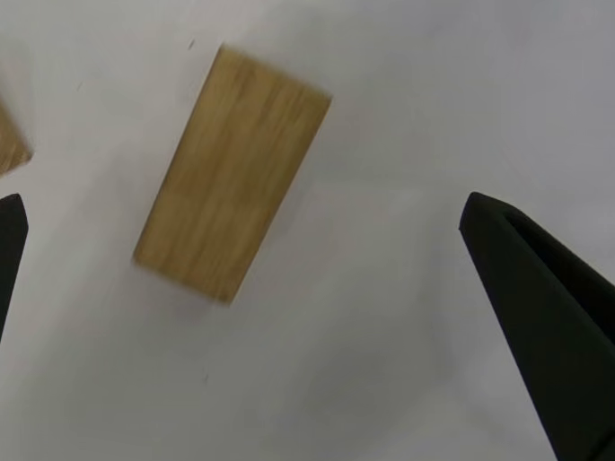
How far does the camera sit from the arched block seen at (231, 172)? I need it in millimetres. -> The camera is 140 mm from the arched block seen at (231, 172).
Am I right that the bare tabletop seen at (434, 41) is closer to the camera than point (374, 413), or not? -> yes
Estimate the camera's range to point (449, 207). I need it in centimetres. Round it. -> I'd estimate 18 cm.
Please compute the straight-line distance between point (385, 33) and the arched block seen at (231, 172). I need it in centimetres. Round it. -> I get 6 cm.
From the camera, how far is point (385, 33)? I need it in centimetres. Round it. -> Depth: 16 cm.
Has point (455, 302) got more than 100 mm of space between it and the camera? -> yes
